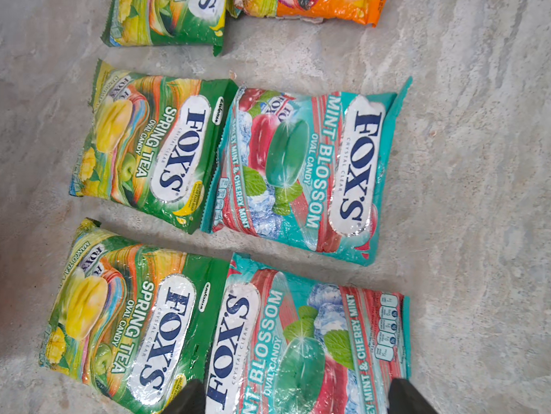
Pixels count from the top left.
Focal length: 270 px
| fingertip distance (the teal packet @ (303,154)) | 162 mm |
| left/right shift for the bag @ (159,14) | left 132 mm |
| side shift to align with the green packet @ (135,311) | left 133 mm |
| the green packet @ (135,311) distance to camera | 228 mm |
| the bag @ (159,14) forward separation from the jaw tips along the tool axis | 274 mm |
